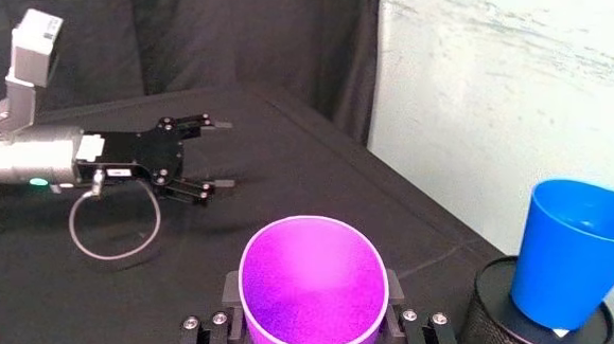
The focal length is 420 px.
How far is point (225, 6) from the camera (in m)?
0.81
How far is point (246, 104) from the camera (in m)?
0.78
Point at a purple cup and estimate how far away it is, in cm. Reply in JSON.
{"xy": [313, 275], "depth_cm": 17.0}
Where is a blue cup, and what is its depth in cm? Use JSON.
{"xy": [567, 272], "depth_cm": 23.8}
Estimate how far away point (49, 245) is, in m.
0.46
